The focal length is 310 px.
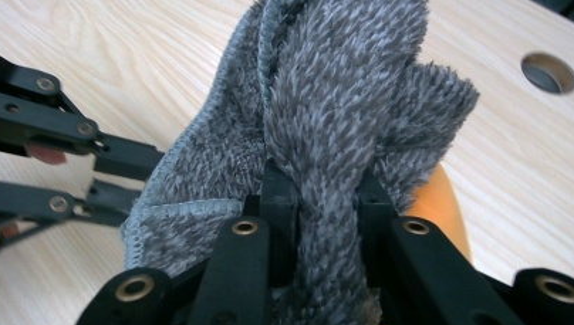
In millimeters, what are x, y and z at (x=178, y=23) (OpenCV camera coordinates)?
(-99, -127, 278)

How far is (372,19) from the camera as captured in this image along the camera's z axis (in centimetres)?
8.4

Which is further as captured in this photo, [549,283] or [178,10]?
[178,10]

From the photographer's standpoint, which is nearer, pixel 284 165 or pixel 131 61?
pixel 284 165

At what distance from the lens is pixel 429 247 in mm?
64

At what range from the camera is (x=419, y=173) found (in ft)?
0.309

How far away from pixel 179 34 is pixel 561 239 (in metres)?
0.337

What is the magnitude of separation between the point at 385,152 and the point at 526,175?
207 mm

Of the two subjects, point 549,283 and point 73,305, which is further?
point 73,305

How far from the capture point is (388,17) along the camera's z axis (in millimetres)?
84

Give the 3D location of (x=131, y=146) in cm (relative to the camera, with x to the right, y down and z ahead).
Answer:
(-8.1, -0.8, 16.0)

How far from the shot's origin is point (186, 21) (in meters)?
0.280

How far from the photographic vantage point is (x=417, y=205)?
0.097 m

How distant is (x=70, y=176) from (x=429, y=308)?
0.779 feet

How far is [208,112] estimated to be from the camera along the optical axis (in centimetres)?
9.9

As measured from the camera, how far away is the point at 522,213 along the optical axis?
0.220m

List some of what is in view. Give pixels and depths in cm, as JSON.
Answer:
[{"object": "grey cloth", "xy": [341, 80], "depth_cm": 8.2}]
